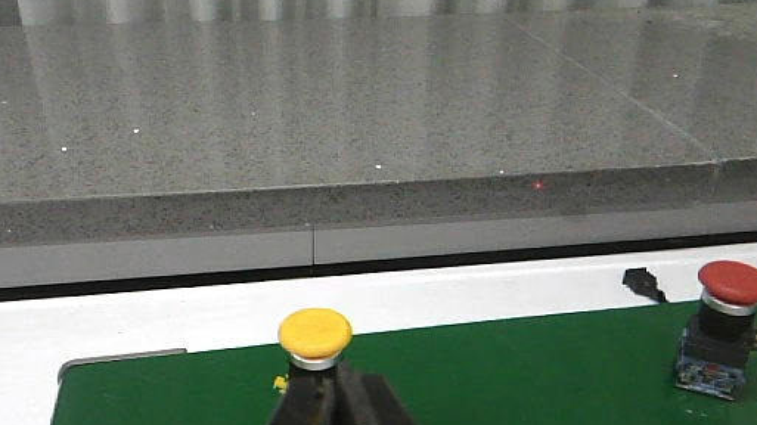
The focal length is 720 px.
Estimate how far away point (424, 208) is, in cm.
65.0
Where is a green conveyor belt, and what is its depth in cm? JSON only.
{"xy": [552, 405], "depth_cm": 42.6}
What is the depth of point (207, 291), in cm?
65.6
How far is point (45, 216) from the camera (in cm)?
61.1
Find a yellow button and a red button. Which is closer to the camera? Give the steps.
Yellow button: at (309, 326), depth ≈ 30.7 cm
Red button: at (738, 284), depth ≈ 40.0 cm
Comparison: 30.7 < 40.0
Closer: yellow button
